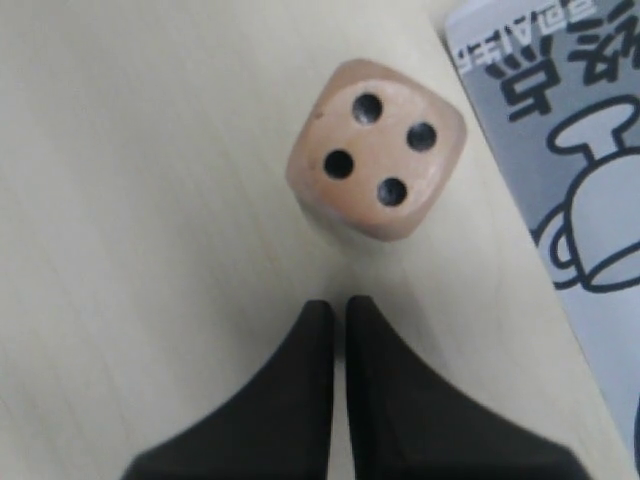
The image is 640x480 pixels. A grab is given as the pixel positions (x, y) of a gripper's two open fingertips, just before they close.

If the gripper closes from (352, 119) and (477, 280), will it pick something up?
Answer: No

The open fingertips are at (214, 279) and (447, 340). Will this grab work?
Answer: No

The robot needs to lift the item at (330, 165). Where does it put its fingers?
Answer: [[273, 98], [475, 205]]

